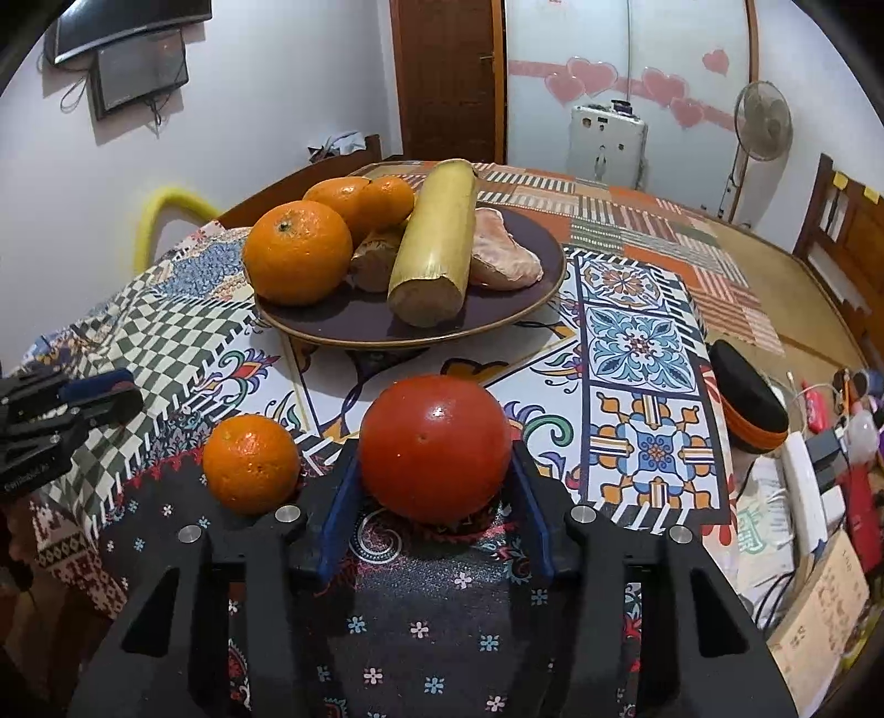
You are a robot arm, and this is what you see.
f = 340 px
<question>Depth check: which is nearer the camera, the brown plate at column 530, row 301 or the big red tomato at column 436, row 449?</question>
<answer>the big red tomato</answer>
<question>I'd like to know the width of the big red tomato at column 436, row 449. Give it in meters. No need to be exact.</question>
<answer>around 0.05 m</answer>
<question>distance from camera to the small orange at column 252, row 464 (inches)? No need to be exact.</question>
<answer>around 4 in</answer>
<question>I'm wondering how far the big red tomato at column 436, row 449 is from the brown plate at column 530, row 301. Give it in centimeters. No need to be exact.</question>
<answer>around 10 cm</answer>
